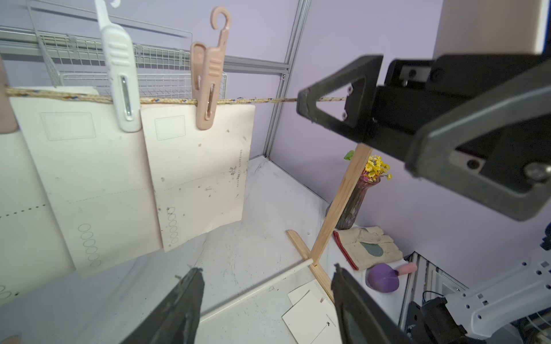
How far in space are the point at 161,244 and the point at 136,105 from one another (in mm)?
132

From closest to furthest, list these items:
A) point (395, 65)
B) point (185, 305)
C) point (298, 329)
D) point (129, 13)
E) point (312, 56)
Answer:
point (185, 305), point (395, 65), point (129, 13), point (298, 329), point (312, 56)

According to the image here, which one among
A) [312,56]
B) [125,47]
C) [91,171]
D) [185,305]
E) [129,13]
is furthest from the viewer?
[312,56]

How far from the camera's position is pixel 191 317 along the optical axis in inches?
3.03

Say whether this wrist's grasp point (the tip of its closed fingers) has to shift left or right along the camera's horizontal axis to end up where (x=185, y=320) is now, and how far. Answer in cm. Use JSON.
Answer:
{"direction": "left", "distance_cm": 3.2}

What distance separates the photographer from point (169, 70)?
18.26 inches

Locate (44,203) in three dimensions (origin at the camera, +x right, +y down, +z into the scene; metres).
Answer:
(-0.144, 0.021, 0.123)

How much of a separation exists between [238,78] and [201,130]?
21.66 inches

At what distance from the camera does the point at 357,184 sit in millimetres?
623

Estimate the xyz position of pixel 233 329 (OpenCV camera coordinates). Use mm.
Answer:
(-78, 309, 398)

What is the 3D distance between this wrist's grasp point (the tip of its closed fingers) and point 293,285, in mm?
472

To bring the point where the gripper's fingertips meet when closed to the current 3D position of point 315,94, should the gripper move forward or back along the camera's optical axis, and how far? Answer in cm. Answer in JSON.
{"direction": "forward", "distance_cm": 3.7}

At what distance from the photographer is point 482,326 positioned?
349 millimetres

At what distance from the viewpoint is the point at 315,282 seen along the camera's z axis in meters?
0.522

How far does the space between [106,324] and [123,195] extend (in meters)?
0.380

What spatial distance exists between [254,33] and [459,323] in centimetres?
82.5

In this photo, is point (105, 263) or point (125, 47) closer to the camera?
point (125, 47)

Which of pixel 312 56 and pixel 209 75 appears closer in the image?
pixel 209 75

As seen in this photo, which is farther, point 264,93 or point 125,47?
point 264,93

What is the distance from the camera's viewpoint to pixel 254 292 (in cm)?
46.0

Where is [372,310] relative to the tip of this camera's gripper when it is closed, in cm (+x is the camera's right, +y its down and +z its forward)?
(3.6, -0.3, -2.6)

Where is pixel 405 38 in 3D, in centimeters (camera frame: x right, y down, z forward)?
(39.0, -35.3, 55.9)

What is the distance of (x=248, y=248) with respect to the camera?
0.548 m

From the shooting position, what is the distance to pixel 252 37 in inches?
23.79

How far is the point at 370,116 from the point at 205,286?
471 mm

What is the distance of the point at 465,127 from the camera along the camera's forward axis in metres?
0.074

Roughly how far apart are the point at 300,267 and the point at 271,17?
0.719 meters
